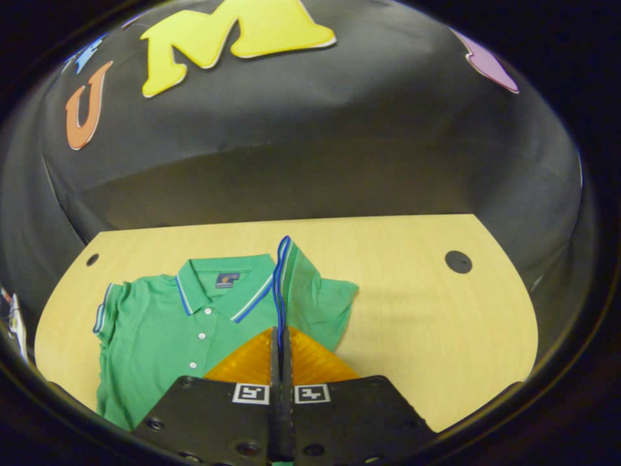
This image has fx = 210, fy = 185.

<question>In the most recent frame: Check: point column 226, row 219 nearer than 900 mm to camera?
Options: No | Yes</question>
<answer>Yes</answer>
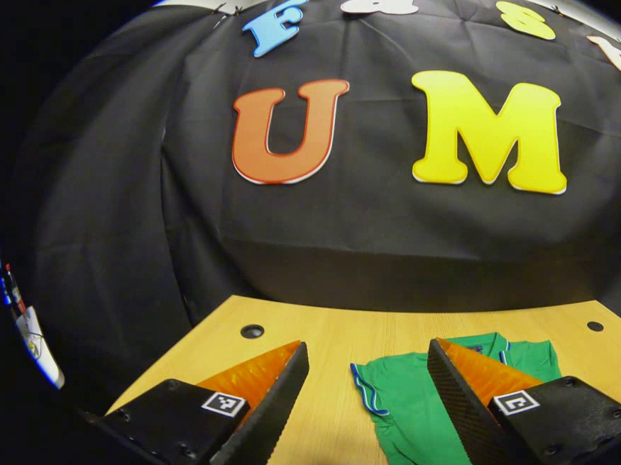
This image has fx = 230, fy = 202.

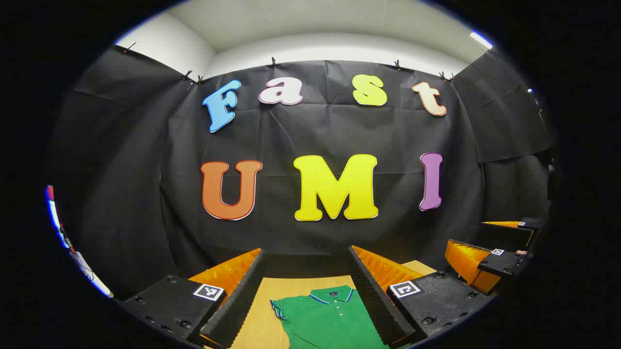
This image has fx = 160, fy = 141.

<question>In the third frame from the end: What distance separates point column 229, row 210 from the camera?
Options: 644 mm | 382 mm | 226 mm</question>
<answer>382 mm</answer>
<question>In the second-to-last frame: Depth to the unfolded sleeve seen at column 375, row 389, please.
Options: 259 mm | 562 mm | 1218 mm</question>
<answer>259 mm</answer>
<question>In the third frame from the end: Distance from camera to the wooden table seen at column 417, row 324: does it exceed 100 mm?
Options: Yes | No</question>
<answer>Yes</answer>
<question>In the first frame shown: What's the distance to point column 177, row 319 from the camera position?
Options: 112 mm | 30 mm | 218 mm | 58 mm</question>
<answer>218 mm</answer>
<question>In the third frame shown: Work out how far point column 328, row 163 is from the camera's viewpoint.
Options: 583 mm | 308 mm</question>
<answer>583 mm</answer>
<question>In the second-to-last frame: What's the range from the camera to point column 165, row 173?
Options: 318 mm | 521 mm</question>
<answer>521 mm</answer>
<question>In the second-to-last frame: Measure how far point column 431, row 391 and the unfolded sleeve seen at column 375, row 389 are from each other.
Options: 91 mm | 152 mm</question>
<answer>91 mm</answer>
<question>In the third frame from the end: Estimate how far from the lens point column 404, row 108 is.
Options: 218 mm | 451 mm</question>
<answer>218 mm</answer>
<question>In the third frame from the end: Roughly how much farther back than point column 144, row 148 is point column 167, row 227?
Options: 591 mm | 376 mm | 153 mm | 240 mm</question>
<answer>153 mm</answer>
